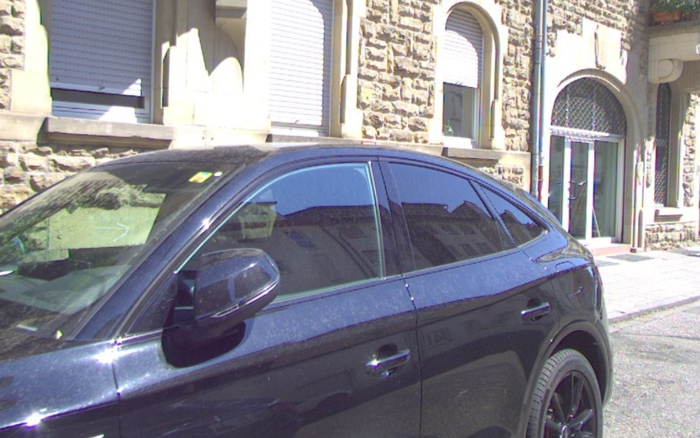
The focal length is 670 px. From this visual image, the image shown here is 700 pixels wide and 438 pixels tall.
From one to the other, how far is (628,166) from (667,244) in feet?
6.56

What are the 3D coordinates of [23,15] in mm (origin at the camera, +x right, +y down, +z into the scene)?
(-2737, -1634, 5290)

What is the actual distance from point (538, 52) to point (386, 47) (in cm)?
369

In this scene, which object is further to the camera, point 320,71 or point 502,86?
point 502,86

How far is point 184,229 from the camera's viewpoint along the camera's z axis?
11.3 feet

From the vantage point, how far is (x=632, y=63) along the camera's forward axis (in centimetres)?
1370

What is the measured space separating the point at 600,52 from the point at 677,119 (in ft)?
14.6

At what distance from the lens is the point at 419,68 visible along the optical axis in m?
8.97

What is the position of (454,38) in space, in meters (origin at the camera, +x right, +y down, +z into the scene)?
(1.52, -2.56, 9.89)

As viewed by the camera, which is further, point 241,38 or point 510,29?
point 510,29

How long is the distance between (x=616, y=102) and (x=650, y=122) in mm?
940

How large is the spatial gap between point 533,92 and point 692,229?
24.2 feet

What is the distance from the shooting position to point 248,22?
6.96 meters

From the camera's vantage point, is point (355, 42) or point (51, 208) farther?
point (355, 42)

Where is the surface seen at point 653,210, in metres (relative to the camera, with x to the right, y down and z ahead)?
(6.26, -0.20, 14.65)

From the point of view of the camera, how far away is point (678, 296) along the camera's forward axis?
9.48 m

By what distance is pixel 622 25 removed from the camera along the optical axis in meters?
13.4

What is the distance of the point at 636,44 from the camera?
13.7 metres

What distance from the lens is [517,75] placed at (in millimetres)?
10762

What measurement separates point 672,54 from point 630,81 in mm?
1256

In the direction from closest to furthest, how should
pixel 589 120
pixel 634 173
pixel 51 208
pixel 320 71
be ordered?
pixel 51 208 → pixel 320 71 → pixel 634 173 → pixel 589 120

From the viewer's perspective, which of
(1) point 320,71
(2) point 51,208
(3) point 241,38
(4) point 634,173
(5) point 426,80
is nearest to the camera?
(2) point 51,208

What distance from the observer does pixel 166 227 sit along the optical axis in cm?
336
